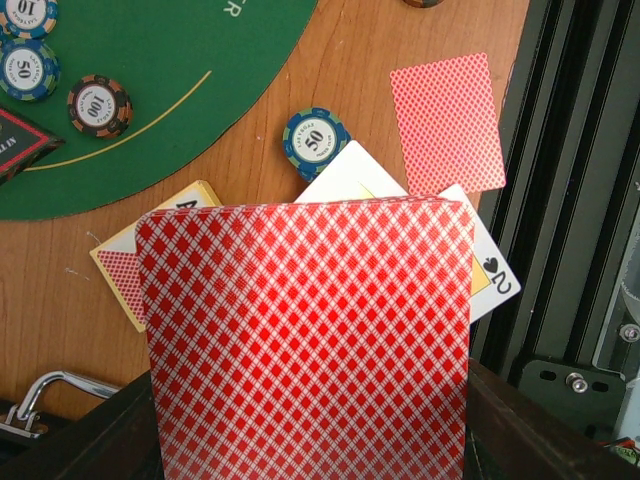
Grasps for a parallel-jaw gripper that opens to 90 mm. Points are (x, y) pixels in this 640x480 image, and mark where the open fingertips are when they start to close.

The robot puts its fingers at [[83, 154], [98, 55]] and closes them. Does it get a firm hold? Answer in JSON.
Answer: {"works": true}

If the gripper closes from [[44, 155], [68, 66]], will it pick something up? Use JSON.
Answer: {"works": false, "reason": "misses"}

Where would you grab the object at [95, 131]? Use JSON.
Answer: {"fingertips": [[90, 151], [117, 65]]}

